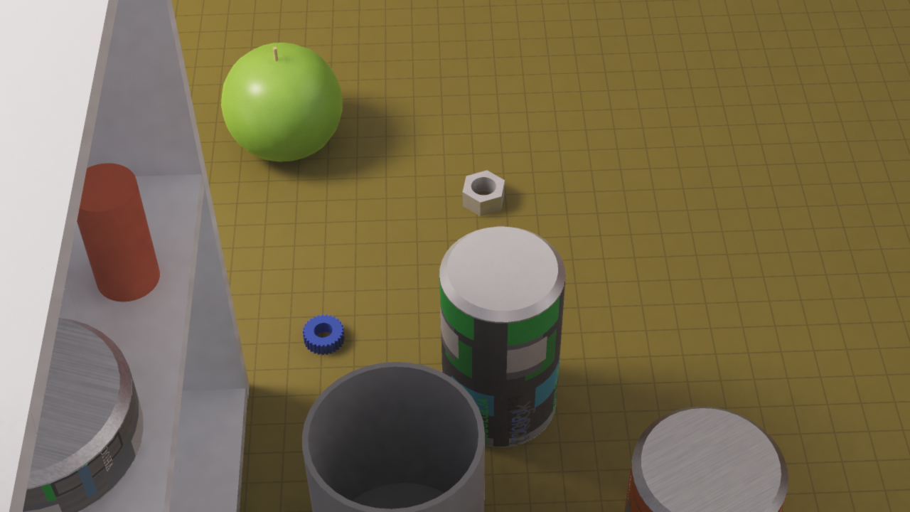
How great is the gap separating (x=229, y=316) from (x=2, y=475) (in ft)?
1.334

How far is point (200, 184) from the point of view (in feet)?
2.273

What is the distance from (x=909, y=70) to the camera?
1.022 meters

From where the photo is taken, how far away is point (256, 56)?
931mm

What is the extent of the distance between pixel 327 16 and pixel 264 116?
7.14 inches

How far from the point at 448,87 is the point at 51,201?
598mm

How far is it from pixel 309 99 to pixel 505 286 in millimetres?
251

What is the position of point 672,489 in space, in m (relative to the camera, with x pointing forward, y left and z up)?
(0.666, -0.102, -0.109)

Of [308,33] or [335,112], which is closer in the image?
[335,112]

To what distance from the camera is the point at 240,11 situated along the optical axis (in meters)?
1.075

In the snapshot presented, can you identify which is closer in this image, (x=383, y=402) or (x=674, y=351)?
(x=383, y=402)

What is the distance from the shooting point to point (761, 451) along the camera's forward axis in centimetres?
67.9

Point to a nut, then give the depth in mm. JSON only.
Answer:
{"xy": [483, 185], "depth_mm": 943}

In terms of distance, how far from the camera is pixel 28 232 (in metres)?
0.431

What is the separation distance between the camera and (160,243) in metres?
0.667

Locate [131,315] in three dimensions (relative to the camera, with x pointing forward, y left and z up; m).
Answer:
(0.638, 0.145, -0.027)

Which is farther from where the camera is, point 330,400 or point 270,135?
point 270,135

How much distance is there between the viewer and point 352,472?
768 mm

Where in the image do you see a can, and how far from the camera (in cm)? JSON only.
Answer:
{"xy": [504, 328], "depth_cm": 72.7}
